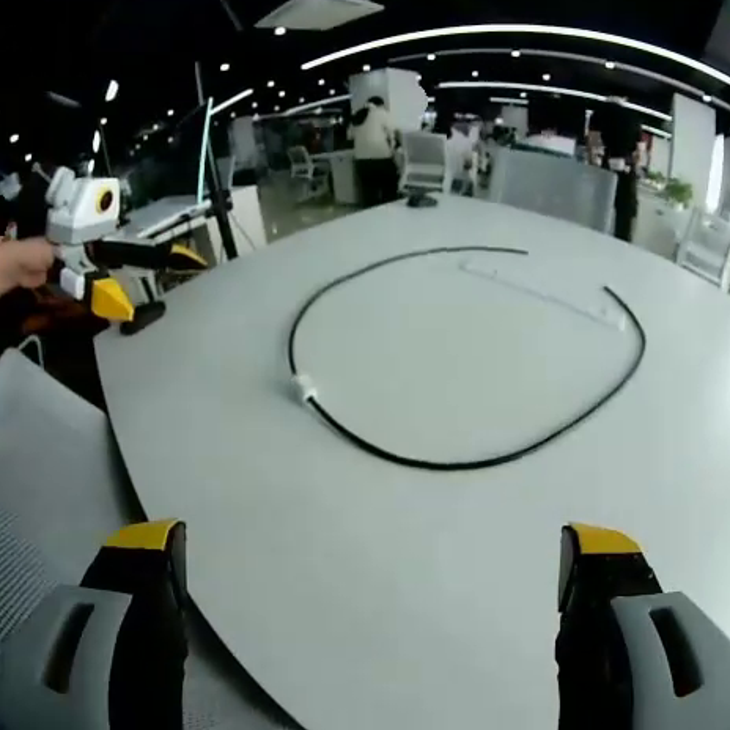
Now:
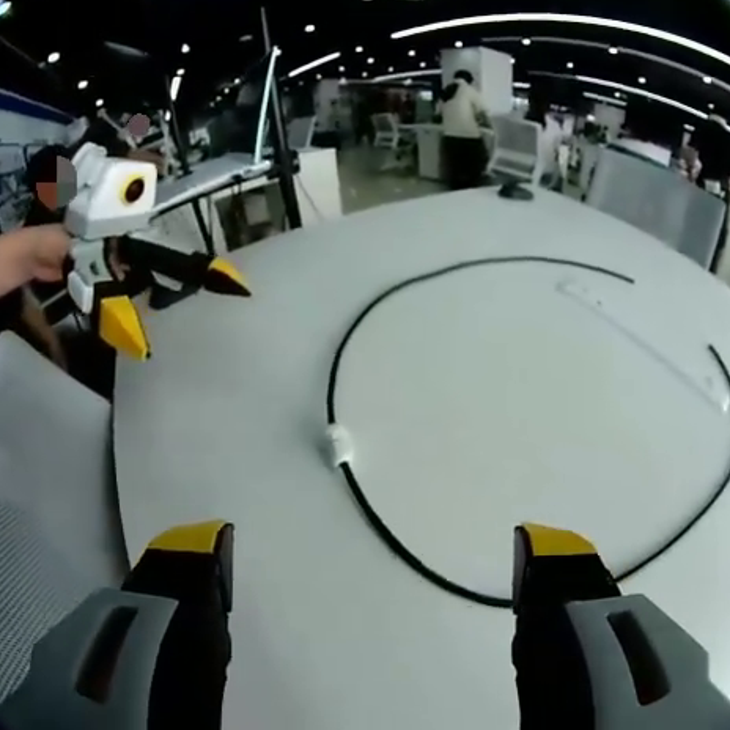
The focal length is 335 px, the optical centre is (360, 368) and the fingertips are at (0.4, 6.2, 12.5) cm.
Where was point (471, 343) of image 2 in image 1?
[393, 313]
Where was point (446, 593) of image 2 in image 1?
[412, 469]
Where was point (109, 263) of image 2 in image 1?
[91, 261]
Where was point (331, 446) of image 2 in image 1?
[298, 389]
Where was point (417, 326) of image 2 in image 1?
[350, 308]
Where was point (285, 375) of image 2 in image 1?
[251, 354]
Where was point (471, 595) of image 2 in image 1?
[430, 465]
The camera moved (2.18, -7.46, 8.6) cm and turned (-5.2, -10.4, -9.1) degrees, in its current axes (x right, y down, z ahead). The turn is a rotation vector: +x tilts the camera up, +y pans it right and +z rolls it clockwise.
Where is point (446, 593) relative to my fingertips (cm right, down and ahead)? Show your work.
Same point in image 1: (412, 469)
Lens distortion: too large to triangulate
Estimated depth ~ 17.0 cm
Right of the camera ~ 5.4 cm
Down from the camera ~ 14.1 cm
Offset = (right, down, depth) - fingertips = (5.4, 14.1, 17.0) - (0.4, 6.2, 12.5) = (5.0, 7.9, 4.5) cm
Between the fingers? no
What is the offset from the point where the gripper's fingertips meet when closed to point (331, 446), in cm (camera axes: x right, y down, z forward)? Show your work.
Same point in image 1: (298, 389)
Lens distortion: small
Without the rotation = (298, 389) rotated by (5.2, 10.4, 9.1) degrees = (359, 353)
Parallax in y = 353 - 446 = -93 px
Pixels from centre = 353 - 368 = -15 px
Depth = (focal length * move down - pixels from centre * move ahead) / parallax = (335 * (-7.46) - (-15) * 8.6) / (-93) = (-2499.1 - (-129)) / (-93) = -2370.1 / (-93) = 25.5 cm
Right of the camera ~ -2.2 cm
Down from the camera ~ 6.1 cm
Offset = (right, down, depth) - fingertips = (-2.2, 6.1, 25.5) - (0.4, 6.2, 12.5) = (-2.6, -0.1, 13.0) cm
Between the fingers? no
